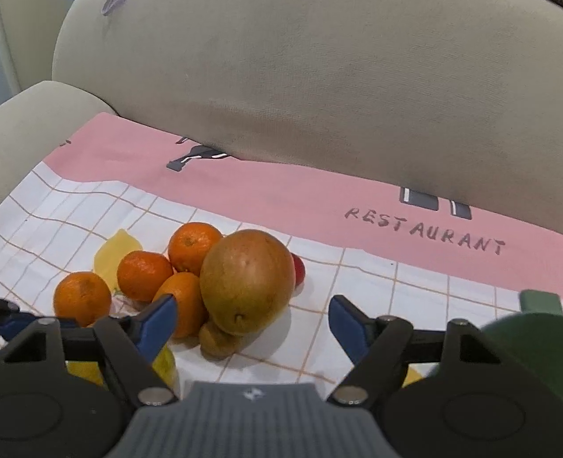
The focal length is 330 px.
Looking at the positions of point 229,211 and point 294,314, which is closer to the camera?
point 294,314

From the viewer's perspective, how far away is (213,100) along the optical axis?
0.396 m

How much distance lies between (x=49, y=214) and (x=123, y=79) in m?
0.246

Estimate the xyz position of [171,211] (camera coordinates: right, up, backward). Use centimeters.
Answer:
(-10.9, 1.7, -31.5)

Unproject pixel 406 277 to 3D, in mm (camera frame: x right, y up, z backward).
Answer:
(104, -40, -259)

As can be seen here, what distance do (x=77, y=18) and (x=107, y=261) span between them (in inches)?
19.62

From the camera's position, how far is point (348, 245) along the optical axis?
11.26 inches

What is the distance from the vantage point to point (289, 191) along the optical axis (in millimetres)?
340

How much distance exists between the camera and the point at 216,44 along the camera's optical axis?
0.365 metres

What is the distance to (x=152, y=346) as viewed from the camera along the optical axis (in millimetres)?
101

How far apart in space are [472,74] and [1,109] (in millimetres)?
722

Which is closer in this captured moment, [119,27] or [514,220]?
[514,220]

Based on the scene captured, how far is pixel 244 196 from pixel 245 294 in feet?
0.549

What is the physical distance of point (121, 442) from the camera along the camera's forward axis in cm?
4.0

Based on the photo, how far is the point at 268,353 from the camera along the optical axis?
0.211 meters

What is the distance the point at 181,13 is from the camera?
14.39 inches

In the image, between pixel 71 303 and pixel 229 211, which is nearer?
pixel 71 303
